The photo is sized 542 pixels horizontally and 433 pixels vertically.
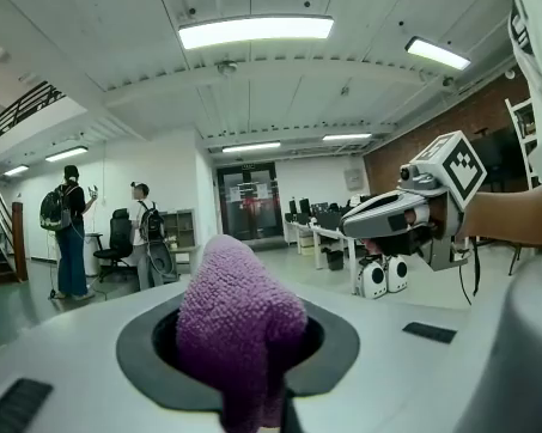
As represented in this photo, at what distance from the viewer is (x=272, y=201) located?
525.1cm

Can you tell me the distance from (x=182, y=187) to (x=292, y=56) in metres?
2.502

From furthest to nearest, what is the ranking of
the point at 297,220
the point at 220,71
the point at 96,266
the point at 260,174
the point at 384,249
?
the point at 260,174 → the point at 297,220 → the point at 96,266 → the point at 220,71 → the point at 384,249

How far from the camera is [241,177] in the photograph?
5137 mm

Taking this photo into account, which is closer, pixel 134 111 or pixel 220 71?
pixel 220 71

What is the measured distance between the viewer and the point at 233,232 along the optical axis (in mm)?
5131

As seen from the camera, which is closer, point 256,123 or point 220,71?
point 220,71

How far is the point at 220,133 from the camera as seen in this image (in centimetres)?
335.7

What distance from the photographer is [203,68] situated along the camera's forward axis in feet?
4.930

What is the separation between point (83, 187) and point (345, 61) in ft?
16.258

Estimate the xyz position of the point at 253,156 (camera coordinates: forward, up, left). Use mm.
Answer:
(4765, 1669, 471)

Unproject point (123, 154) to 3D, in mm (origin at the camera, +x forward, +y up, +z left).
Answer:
(2507, 1081, 2708)

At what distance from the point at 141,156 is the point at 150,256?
1.870 m

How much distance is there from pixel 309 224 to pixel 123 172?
11.792 feet

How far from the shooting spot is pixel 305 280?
112.66 inches

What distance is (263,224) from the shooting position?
206.66 inches

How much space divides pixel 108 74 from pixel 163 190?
76.46 inches

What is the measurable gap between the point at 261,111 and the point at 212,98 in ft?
3.151

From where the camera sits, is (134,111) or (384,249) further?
(134,111)

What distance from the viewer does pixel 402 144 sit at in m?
4.040

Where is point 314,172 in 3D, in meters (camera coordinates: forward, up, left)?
(5.266, 1.268, -1.303)

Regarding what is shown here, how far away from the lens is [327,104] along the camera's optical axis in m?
2.868

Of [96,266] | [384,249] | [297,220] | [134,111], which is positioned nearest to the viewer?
[384,249]
